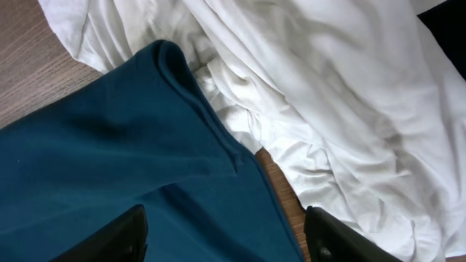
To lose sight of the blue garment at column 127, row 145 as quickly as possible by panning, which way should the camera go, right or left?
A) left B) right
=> B
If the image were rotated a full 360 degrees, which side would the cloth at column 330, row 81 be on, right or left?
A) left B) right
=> B
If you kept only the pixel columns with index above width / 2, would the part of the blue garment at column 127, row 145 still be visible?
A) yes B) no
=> B
